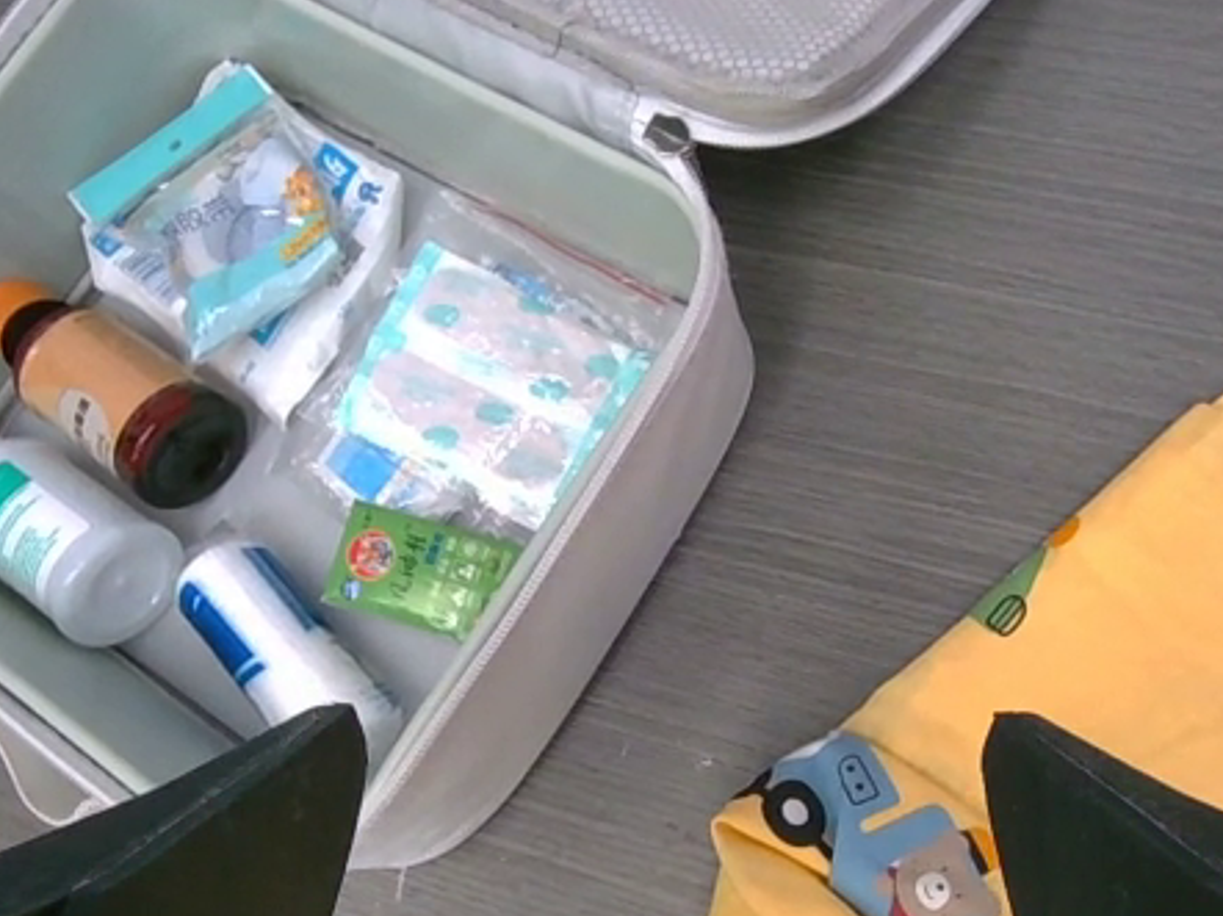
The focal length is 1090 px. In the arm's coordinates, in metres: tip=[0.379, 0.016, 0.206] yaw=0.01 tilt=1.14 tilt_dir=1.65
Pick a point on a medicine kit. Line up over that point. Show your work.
Medicine kit: at (297, 233)
Spot straight below the gripper: (761, 819)
Gap right in the image ~ -0.150 m
Gap up in the image ~ 0.192 m
Image right, in the arm's axes = (cos(yaw), sin(yaw)) = (cos(0.01), sin(0.01)) = (1.000, 0.010)
Image up, in the arm's axes = (-sin(yaw), cos(yaw)) = (-0.010, 1.000)
Move = gap right * image right + gap up * image up = -0.150 * (1.000, 0.010) + 0.192 * (-0.010, 1.000) = (-0.152, 0.191) m
Goal = tip + move = (0.379, 0.016) + (-0.152, 0.191) = (0.227, 0.207) m
Length of the move = sqrt((-0.152)**2 + 0.191**2) = 0.244 m
Lined up to begin with (within 0.02 m)? 0.244 >= 0.02, so no
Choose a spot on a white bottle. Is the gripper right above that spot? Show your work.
White bottle: at (87, 563)
Spot straight below the gripper: (761, 819)
Gap right in the image ~ -0.207 m
Gap up in the image ~ 0.078 m
Image right, in the arm's axes = (cos(yaw), sin(yaw)) = (cos(0.01), sin(0.01)) = (1.000, 0.010)
Image up, in the arm's axes = (-sin(yaw), cos(yaw)) = (-0.010, 1.000)
Move = gap right * image right + gap up * image up = -0.207 * (1.000, 0.010) + 0.078 * (-0.010, 1.000) = (-0.208, 0.076) m
Goal = tip + move = (0.379, 0.016) + (-0.208, 0.076) = (0.171, 0.092) m
Length of the move = sqrt((-0.208)**2 + 0.076**2) = 0.221 m
Lined up (within 0.02 m)? 0.221 >= 0.02, so no
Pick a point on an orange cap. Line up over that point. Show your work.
Orange cap: at (9, 294)
Spot straight below the gripper: (761, 819)
Gap right in the image ~ -0.257 m
Gap up in the image ~ 0.181 m
Image right, in the arm's axes = (cos(yaw), sin(yaw)) = (cos(0.01), sin(0.01)) = (1.000, 0.010)
Image up, in the arm's axes = (-sin(yaw), cos(yaw)) = (-0.010, 1.000)
Move = gap right * image right + gap up * image up = -0.257 * (1.000, 0.010) + 0.181 * (-0.010, 1.000) = (-0.259, 0.178) m
Goal = tip + move = (0.379, 0.016) + (-0.259, 0.178) = (0.120, 0.194) m
Length of the move = sqrt((-0.259)**2 + 0.178**2) = 0.314 m
Lined up to begin with (within 0.02 m)? 0.314 >= 0.02, so no
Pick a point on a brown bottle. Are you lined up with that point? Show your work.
Brown bottle: at (125, 399)
Spot straight below the gripper: (761, 819)
Gap right in the image ~ -0.200 m
Gap up in the image ~ 0.132 m
Image right, in the arm's axes = (cos(yaw), sin(yaw)) = (cos(0.01), sin(0.01)) = (1.000, 0.010)
Image up, in the arm's axes = (-sin(yaw), cos(yaw)) = (-0.010, 1.000)
Move = gap right * image right + gap up * image up = -0.200 * (1.000, 0.010) + 0.132 * (-0.010, 1.000) = (-0.201, 0.130) m
Goal = tip + move = (0.379, 0.016) + (-0.201, 0.130) = (0.178, 0.146) m
Length of the move = sqrt((-0.201)**2 + 0.130**2) = 0.239 m
Lined up (within 0.02 m)? 0.239 >= 0.02, so no
